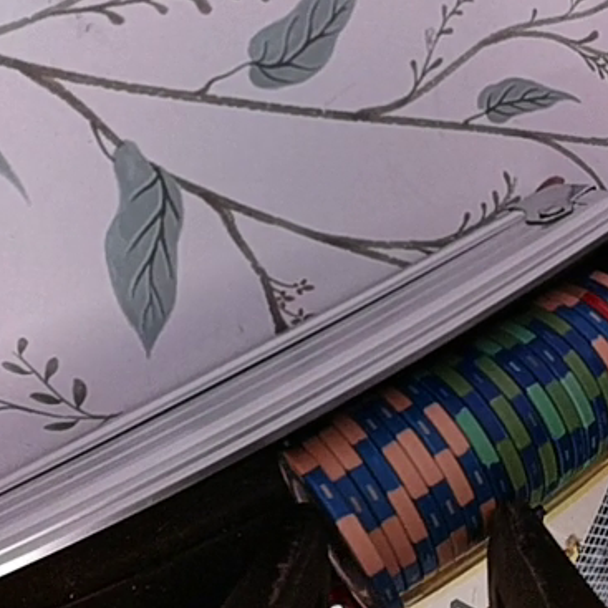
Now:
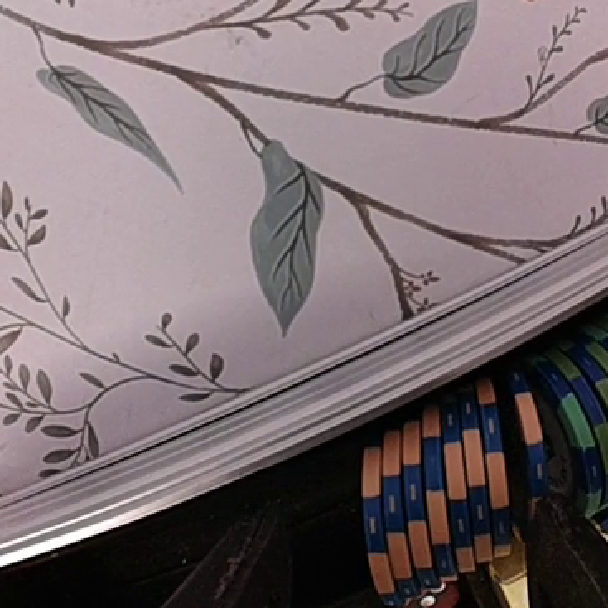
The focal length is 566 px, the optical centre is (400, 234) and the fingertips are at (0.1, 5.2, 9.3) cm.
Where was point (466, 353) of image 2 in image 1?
[361, 371]
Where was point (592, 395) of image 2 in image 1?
[489, 411]
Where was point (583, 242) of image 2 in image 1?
[475, 242]
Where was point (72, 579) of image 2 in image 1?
out of view
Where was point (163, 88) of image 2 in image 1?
[6, 85]
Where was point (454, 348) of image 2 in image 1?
[347, 365]
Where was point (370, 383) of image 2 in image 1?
[259, 406]
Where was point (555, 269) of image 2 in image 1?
[447, 273]
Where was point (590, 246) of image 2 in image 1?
[483, 246]
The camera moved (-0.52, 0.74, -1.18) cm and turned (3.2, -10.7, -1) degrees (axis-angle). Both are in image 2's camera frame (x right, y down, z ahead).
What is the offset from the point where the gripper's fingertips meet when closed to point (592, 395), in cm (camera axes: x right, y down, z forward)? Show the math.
Match in image 1: (489, 411)
Lens distortion: noticeable, but triangulation still works here
With the camera's turn undone = (489, 411) rotated by (-3.2, 10.7, 1) degrees = (601, 459)
Shift in y = 459 - 395 = 64 px
Pixels from centre = 459 - 234 = 225 px
Depth = (focal length * move down - pixels from centre * move ahead) / shift = (566 * 0.74 - 225 * (-1.18)) / 64 = (418.84 - (-265.5)) / 64 = 684.34 / 64 = 10.7 cm
Right of the camera: about 3.9 cm
Down from the camera: about 3.2 cm
From the fingertips = (right, down, depth) - fingertips = (3.9, 3.2, 10.7) - (0.1, 5.2, 9.3) = (3.8, -2.0, 1.4) cm
If I closed now, would that point be between the fingertips? no
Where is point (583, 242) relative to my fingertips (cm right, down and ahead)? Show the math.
Match in image 1: (475, 242)
Lens distortion: small
With the camera's turn undone = (475, 242) rotated by (-3.2, 10.7, 1) degrees = (587, 277)
Shift in y = 277 - 242 = 35 px
Pixels from centre = 277 - 234 = 43 px
Depth = (focal length * move down - pixels from centre * move ahead) / shift = (566 * 0.74 - 43 * (-1.18)) / 35 = (418.84 - (-50.74)) / 35 = 469.58 / 35 = 13.4 cm
Right of the camera: about 4.5 cm
Down from the camera: about 0.2 cm
From the fingertips = (right, down, depth) - fingertips = (4.5, 0.2, 13.4) - (0.1, 5.2, 9.3) = (4.4, -5.0, 4.1) cm
If I closed now, would that point be between the fingertips? no
